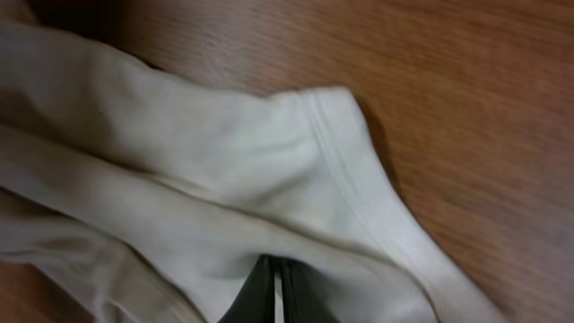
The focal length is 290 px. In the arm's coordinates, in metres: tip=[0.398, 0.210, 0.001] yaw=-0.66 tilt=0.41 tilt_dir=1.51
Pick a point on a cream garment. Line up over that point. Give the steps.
Cream garment: pixel (221, 176)
Going straight down, the gripper lands at: (289, 256)
Gap right in the picture ≈ -0.026 m
Gap up in the picture ≈ 0.028 m
Picture right, in the arm's axes = (cos(yaw), sin(yaw)) = (cos(-0.66), sin(-0.66)) = (0.790, -0.613)
Picture up, in the arm's axes = (-sin(yaw), cos(yaw)) = (0.613, 0.790)
Move = gap right × picture right + gap up × picture up = -0.026 × (0.790, -0.613) + 0.028 × (0.613, 0.790) = (-0.003, 0.038) m
Target = tip + move = (0.398, 0.210) + (-0.003, 0.038) = (0.395, 0.248) m
Distance to move = √((-0.003)² + 0.038²) = 0.038 m
Lined up already (within 0.02 m)? 0.038 ≥ 0.02, so no
